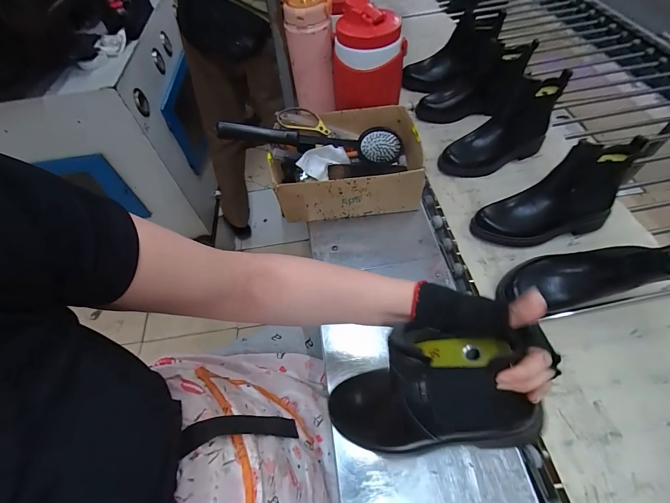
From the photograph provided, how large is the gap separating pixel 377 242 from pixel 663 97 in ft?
2.773

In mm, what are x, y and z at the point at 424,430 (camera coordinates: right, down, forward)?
(96, 192, 341)

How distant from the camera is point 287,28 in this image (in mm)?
632

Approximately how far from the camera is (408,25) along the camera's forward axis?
1117 mm

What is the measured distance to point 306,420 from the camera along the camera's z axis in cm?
46.3

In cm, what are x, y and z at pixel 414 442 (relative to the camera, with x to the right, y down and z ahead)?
(8.8, 21.2, 35.2)

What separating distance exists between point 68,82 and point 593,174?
135.0 cm

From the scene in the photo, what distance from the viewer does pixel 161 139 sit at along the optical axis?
3.637 ft

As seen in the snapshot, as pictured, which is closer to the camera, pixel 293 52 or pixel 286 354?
pixel 286 354

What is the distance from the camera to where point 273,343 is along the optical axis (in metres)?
0.510

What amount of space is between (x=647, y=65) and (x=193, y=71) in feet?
4.371

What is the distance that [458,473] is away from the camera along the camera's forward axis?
392 millimetres

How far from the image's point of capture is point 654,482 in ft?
1.283

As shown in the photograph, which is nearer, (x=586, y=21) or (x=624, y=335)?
(x=624, y=335)

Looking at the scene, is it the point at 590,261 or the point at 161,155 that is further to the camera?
the point at 161,155

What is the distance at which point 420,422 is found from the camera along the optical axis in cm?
33.7

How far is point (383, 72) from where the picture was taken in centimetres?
62.7

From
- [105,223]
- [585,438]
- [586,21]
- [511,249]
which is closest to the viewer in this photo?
[105,223]

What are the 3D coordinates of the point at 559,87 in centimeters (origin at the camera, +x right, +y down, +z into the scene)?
(43.9, -32.1, 62.1)

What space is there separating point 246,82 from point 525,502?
3.792 feet

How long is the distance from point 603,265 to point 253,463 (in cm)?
53.3

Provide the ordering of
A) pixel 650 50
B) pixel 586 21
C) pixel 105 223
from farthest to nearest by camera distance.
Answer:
pixel 586 21 > pixel 650 50 > pixel 105 223

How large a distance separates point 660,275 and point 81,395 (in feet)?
2.013
